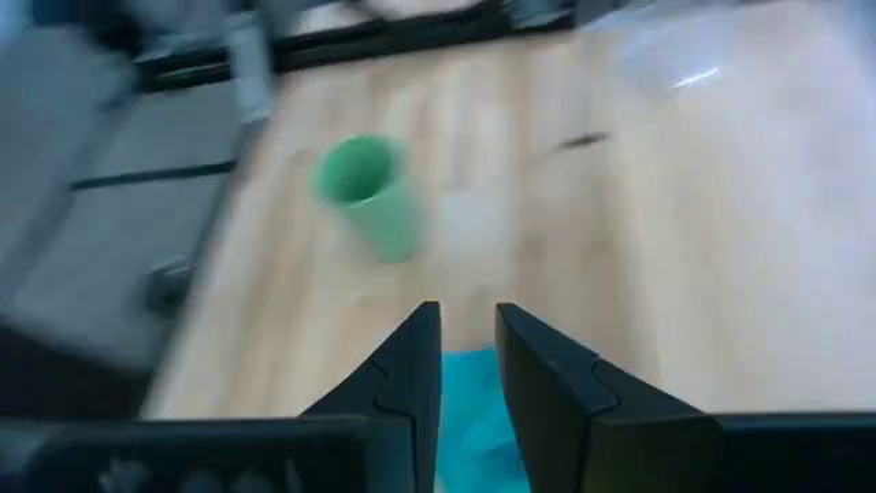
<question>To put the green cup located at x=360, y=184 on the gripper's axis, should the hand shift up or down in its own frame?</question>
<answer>down</answer>
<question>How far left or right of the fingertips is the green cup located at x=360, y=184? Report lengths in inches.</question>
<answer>left 3.5 inches</answer>
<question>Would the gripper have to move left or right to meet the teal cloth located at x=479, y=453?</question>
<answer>right</answer>
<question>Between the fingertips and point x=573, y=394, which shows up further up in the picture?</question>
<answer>the fingertips</answer>
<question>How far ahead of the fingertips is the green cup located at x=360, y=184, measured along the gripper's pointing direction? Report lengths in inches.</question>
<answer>13.9 inches</answer>
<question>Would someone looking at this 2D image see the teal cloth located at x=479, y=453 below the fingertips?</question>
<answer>yes</answer>
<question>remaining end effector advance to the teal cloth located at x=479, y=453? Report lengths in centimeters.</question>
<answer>14.6 centimeters</answer>
